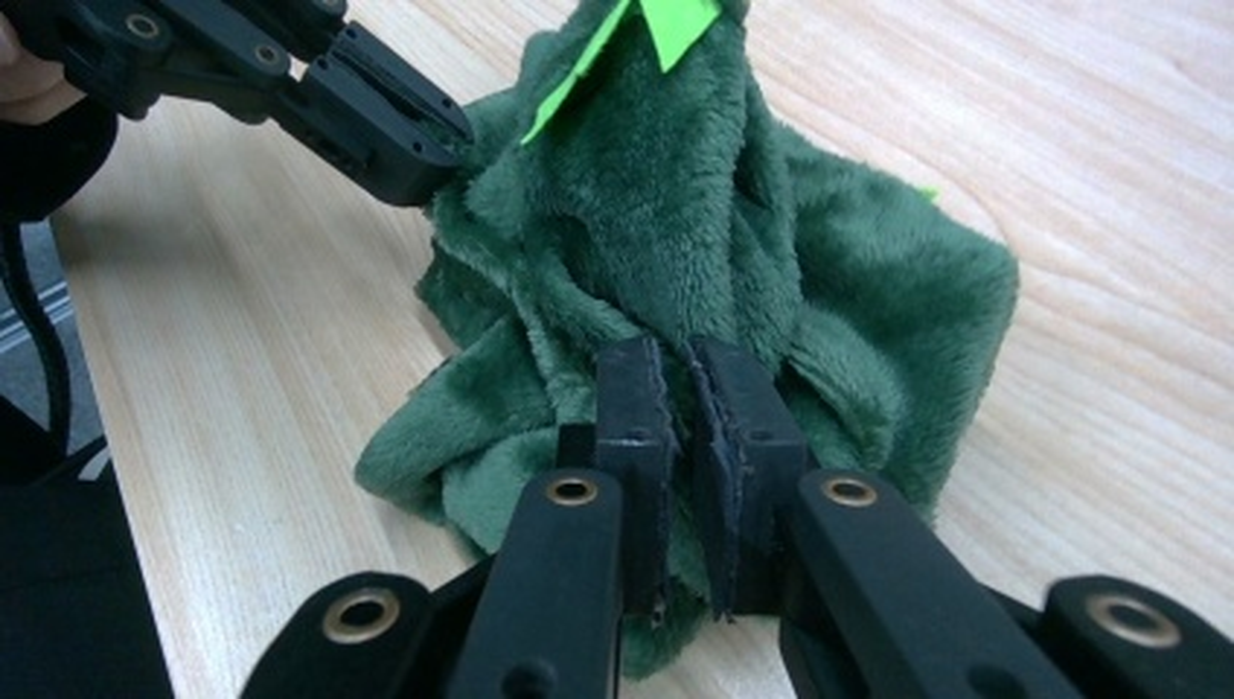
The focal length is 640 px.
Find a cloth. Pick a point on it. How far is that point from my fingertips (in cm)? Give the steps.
Where the fingertips would meet: pixel (666, 386), depth: about 11.2 cm
Cloth: pixel (665, 222), depth: about 11.0 cm
Ahead = object depth - fingertip depth = 11.0 - 11.2 = -0.2 cm
Right of the fingertips: about 0.0 cm
Down from the fingertips: about -2.8 cm
Straight-line distance = sqrt(ahead^2 + right^2 + down^2) = sqrt((-0.2)^2 + 0.0^2 + (-2.8)^2) = 2.8 cm
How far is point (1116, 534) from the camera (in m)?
0.14
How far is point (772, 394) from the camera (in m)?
0.08
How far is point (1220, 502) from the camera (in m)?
0.14
